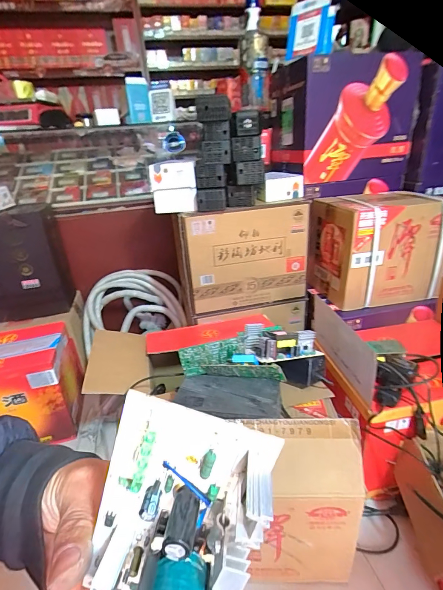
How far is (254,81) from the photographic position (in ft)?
4.017

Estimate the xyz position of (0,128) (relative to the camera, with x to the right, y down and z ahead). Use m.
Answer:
(-0.718, -0.539, 1.048)

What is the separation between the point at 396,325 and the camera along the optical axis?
930 mm

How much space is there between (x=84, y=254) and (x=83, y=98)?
148.3cm

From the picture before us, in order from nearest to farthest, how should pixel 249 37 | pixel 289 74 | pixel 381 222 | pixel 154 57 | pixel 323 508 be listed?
pixel 323 508
pixel 381 222
pixel 289 74
pixel 249 37
pixel 154 57

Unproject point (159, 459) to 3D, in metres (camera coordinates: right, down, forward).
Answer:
(-0.029, 0.078, 0.153)

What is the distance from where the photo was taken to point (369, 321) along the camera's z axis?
0.922 m

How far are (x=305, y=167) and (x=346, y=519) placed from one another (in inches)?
34.31

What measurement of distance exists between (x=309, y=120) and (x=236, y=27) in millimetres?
1261

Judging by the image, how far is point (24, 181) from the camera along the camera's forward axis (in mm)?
1255

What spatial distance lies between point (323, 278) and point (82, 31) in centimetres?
196.2

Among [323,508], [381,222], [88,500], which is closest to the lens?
[88,500]

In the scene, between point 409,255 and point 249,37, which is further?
point 249,37

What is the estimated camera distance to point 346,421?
1.681 feet

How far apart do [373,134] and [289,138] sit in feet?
0.828

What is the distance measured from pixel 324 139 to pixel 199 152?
0.668m

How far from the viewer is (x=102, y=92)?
2.111 metres

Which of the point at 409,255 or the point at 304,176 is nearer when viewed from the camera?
the point at 409,255

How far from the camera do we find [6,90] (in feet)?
3.609

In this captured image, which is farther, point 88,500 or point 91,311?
point 91,311

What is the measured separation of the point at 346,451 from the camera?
50.6 centimetres

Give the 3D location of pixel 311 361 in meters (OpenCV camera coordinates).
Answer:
(0.185, 0.137, 0.663)

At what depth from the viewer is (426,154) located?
0.992 metres
